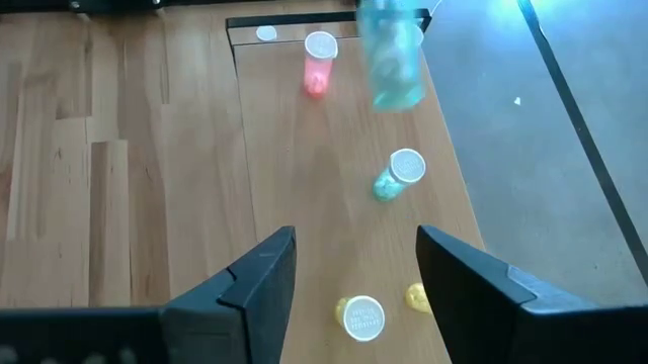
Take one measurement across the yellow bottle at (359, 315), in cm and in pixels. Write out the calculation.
True size ≈ 2.7 cm
Endpoints: (359, 295), (359, 341)
Apparent size = 341 − 295 = 46 px
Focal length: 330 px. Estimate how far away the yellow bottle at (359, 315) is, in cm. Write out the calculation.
Depth = focal length × true size / apparent size = 330 × 2.7 / 46 = 19.4 cm
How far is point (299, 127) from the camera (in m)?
0.306
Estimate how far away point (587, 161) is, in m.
1.519
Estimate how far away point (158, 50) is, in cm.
47.6
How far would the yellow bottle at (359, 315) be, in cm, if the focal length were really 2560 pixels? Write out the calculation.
Depth = focal length × true size / apparent size = 2560 × 2.7 / 46 = 150.3 cm
